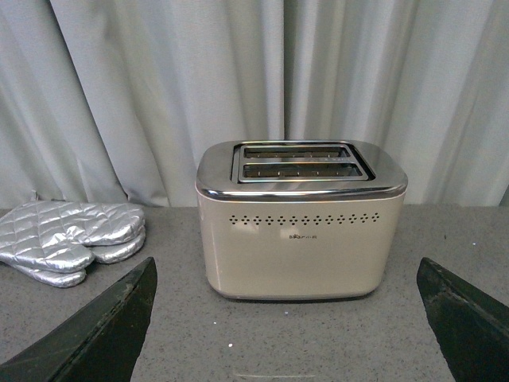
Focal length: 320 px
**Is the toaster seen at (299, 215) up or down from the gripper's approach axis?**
down

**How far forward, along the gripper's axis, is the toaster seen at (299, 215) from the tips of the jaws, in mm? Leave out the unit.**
214

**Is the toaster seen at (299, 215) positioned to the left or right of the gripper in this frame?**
right

